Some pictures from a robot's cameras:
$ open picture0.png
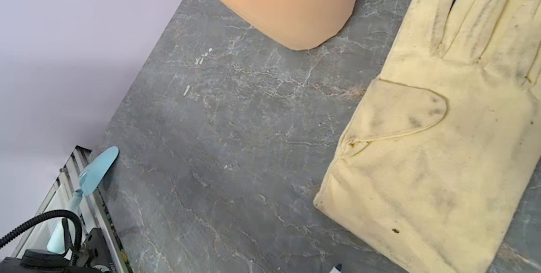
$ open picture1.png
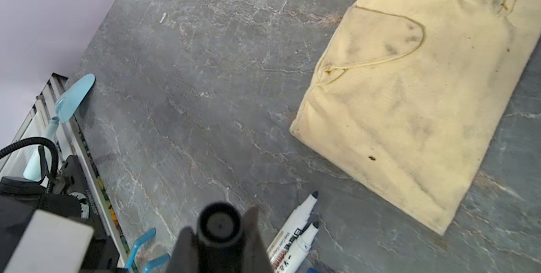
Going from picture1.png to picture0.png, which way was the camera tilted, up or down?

Up.

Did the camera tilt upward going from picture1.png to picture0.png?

Yes.

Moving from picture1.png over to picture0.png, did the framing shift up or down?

Up.

